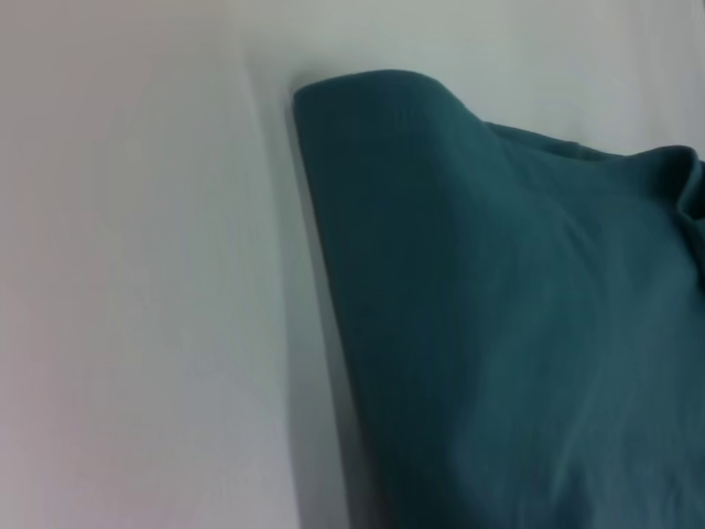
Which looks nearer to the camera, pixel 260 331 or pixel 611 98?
pixel 260 331

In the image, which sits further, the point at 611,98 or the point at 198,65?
the point at 611,98

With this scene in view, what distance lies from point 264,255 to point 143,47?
0.193ft

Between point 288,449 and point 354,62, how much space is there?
129mm

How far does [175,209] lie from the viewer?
0.529 ft

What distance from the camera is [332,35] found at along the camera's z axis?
8.65 inches

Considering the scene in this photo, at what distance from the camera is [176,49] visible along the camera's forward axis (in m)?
0.172

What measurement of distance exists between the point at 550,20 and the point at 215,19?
0.242 meters

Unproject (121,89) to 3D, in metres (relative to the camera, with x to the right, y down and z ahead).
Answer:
(-0.052, -0.042, 0.157)

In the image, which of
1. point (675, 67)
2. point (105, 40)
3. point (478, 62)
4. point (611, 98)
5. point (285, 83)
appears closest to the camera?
point (105, 40)

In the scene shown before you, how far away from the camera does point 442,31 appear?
27.5 cm

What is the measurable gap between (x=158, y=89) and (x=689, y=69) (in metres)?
0.552

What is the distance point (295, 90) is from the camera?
20.3 cm

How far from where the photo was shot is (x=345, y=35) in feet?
0.739

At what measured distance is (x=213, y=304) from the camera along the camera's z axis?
16.4 cm

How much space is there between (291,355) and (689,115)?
1.621 ft

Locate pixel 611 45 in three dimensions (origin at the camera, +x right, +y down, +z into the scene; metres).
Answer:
(0.171, -0.144, 0.436)

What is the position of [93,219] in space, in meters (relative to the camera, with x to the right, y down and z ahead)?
(-0.054, -0.011, 0.146)

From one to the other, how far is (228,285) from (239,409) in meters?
0.030

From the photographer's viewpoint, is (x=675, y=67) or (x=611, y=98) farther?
(x=675, y=67)

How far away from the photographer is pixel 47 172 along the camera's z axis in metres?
0.141

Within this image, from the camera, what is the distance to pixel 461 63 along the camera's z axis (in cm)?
28.1

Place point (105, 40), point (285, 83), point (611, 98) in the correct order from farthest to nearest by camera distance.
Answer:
point (611, 98) → point (285, 83) → point (105, 40)
